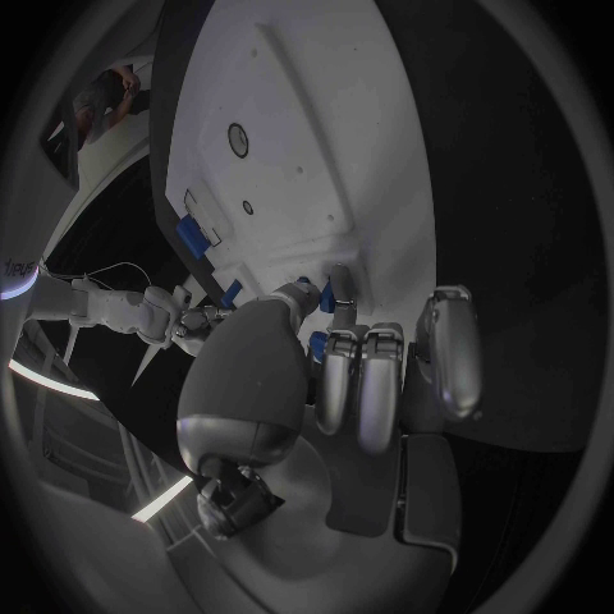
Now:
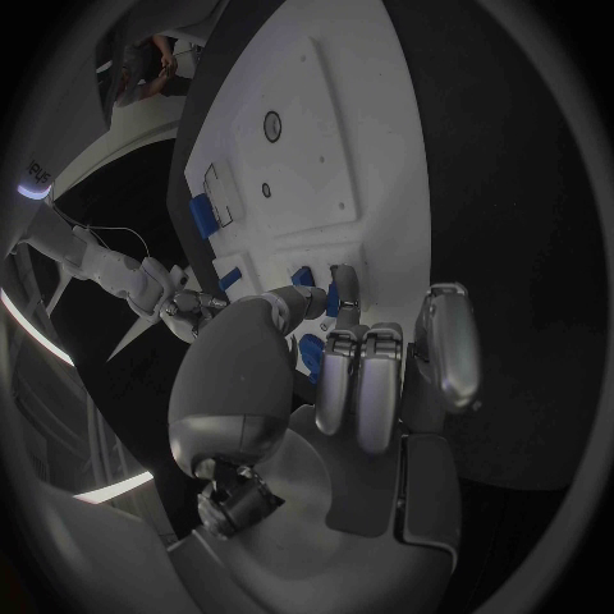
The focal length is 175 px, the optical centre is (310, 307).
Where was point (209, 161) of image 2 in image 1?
[185, 185]
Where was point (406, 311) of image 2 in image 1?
[412, 310]
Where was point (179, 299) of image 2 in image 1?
[187, 320]
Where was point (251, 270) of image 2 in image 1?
[250, 280]
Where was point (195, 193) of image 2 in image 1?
[180, 215]
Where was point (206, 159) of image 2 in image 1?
[182, 179]
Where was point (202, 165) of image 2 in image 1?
[181, 186]
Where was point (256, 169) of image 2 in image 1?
[232, 187]
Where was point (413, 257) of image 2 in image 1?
[416, 260]
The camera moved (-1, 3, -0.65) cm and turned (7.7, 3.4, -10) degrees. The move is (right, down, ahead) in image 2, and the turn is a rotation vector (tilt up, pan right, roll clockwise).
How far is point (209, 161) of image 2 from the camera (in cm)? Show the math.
In image 1: (185, 185)
Lens distortion: too large to triangulate
Depth by eye: about 20.2 cm
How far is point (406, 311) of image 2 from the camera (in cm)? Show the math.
In image 1: (412, 310)
Lens distortion: too large to triangulate
Depth by eye: about 13.6 cm
